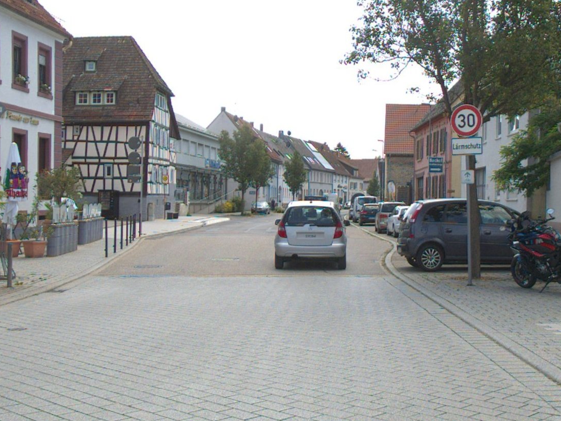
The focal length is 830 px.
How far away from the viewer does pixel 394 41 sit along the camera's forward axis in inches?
676

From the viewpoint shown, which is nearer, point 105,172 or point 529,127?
point 529,127

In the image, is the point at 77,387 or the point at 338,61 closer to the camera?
the point at 77,387

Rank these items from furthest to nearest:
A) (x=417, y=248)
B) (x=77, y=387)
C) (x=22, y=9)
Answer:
(x=22, y=9)
(x=417, y=248)
(x=77, y=387)

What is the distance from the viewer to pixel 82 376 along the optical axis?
737cm

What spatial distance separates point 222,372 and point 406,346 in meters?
2.52

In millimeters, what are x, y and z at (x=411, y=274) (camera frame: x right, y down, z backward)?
(2869, 1327, -18113)

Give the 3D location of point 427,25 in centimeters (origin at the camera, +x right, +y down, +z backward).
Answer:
(301, -360, -1680)

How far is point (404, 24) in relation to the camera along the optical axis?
17.5 meters

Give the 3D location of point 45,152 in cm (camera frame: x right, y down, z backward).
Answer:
(-935, -222, -3324)

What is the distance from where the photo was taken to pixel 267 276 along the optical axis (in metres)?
18.2

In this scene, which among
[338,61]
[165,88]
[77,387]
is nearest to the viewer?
[77,387]

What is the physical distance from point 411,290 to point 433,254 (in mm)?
4220

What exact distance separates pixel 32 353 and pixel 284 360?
8.41 feet

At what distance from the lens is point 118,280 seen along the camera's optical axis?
1770 cm

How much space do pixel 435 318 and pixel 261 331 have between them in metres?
2.66

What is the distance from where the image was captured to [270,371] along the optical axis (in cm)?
772

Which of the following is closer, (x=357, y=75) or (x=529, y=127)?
(x=357, y=75)

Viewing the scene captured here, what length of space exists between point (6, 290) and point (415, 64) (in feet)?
29.8

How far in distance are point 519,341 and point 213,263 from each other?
13.3 m

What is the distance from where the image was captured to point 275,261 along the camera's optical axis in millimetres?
22443

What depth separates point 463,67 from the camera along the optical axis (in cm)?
1607

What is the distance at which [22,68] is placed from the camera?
3104 centimetres
